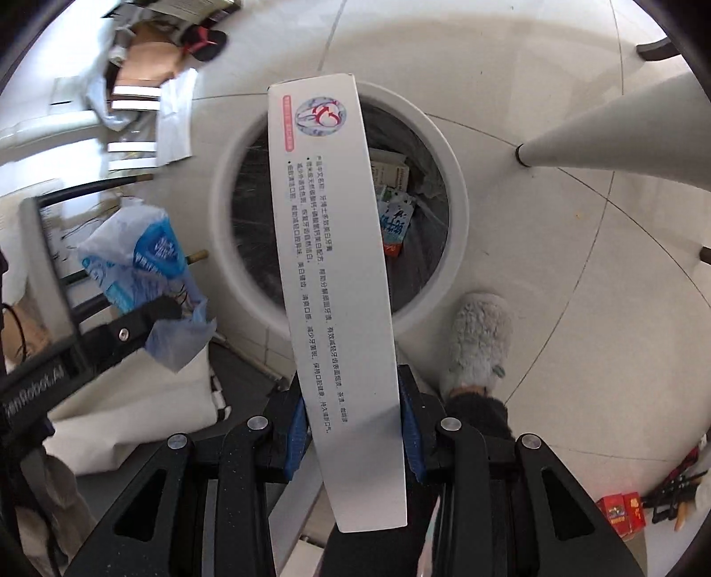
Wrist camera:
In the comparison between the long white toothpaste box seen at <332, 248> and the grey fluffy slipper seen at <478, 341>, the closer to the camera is the long white toothpaste box.
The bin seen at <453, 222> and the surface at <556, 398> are 56.8 centimeters apart.
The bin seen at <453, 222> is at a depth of 19.7 centimeters.
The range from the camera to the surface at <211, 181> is 53.6 centimeters.
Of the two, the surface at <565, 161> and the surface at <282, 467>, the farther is the surface at <565, 161>.
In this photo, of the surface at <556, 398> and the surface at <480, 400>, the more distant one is the surface at <556, 398>.
